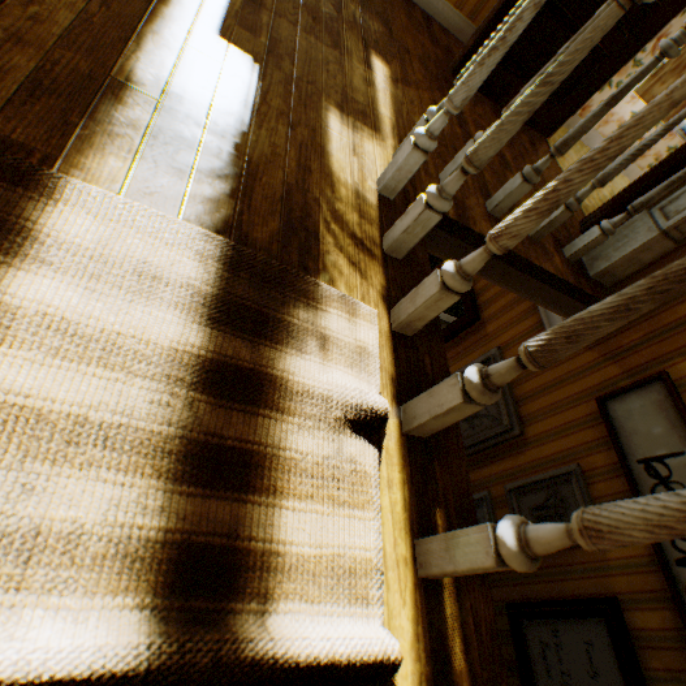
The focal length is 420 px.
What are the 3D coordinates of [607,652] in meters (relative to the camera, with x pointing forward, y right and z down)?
(2.21, 1.42, 1.65)

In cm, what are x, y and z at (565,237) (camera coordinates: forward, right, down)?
(270, 147, -70)

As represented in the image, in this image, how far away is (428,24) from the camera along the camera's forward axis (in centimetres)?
356

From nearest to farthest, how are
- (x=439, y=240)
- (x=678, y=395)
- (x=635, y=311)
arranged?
(x=635, y=311) → (x=439, y=240) → (x=678, y=395)

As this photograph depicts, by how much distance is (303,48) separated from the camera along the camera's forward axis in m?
1.98

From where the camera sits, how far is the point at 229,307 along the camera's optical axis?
99 centimetres

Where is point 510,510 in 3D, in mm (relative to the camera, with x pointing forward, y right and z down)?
(2922, 1187, 1181)

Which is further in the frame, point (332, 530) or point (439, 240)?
point (439, 240)

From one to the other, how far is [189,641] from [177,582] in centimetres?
9

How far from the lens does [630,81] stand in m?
1.67

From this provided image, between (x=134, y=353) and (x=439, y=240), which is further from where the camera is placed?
(x=439, y=240)

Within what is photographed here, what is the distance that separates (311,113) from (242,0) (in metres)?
0.71

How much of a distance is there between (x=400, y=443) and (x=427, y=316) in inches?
15.4

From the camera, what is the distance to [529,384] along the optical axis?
3.08m

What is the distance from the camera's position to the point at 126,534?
2.25 feet

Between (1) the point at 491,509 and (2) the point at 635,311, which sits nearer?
(2) the point at 635,311

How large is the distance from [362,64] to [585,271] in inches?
71.4

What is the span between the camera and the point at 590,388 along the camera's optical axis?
105 inches

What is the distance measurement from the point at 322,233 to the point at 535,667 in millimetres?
2865

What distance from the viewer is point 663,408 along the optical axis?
7.40 feet

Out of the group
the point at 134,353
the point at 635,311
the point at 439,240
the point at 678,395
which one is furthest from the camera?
the point at 678,395

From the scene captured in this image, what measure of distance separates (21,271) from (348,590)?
865 millimetres

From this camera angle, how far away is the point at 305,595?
78 centimetres
